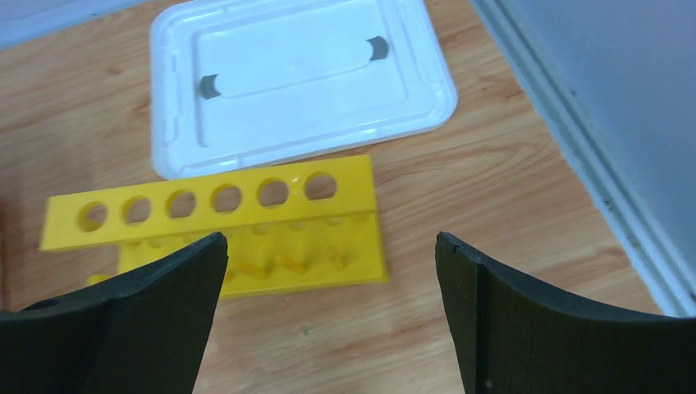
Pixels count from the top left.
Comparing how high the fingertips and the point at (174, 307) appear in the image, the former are higher.
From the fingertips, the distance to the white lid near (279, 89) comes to 10.1 inches.
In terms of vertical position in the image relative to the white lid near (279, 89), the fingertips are further down.
